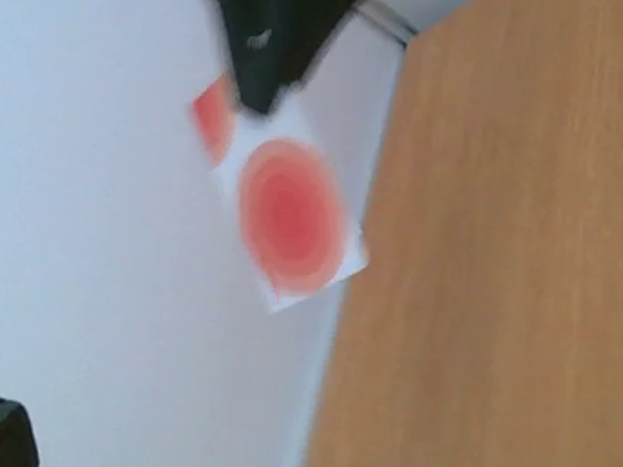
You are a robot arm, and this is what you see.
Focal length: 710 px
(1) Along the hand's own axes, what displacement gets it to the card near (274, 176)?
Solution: Left: 0.021 metres, down: 0.025 metres, forward: 0.138 metres
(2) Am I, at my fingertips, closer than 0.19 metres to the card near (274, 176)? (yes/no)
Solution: Yes
